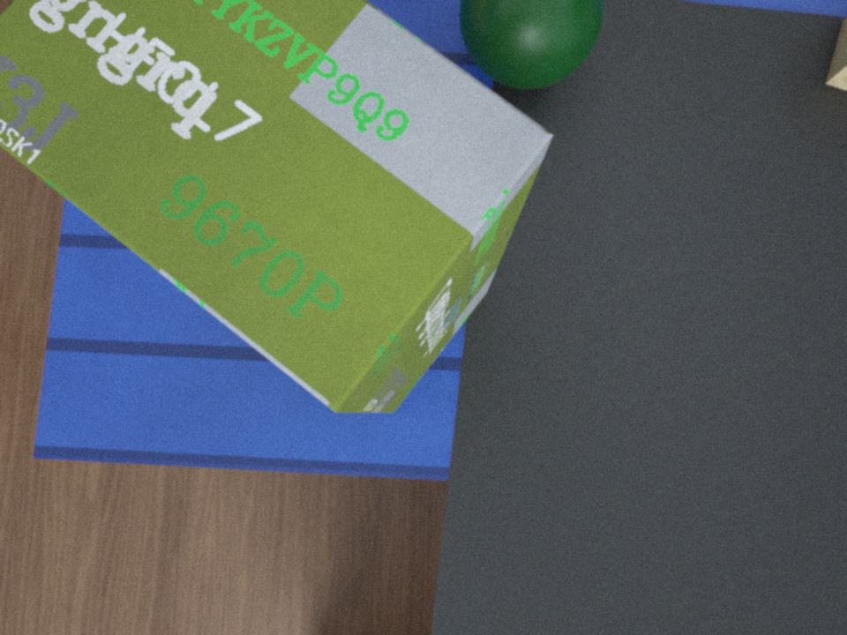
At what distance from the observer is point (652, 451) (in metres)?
0.284

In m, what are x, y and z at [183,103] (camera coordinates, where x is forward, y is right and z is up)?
(0.127, -0.043, 0.039)

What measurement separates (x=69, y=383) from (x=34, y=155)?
19.3cm

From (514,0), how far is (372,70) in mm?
151

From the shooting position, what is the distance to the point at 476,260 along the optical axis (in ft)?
0.520

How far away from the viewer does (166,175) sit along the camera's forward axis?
0.410 feet

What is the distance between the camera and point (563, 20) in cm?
25.6

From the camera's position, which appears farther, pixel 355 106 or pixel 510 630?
pixel 510 630

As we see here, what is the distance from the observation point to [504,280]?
11.61 inches

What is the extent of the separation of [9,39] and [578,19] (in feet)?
0.638

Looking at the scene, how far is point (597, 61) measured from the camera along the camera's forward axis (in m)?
0.307

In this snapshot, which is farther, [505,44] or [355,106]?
[505,44]

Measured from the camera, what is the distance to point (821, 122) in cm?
30.2

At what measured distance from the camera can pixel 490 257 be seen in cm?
18.9

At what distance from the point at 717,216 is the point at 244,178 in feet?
0.765

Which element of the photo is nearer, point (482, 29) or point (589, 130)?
point (482, 29)

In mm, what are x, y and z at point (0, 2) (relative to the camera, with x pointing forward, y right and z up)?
(1247, -751, 560)
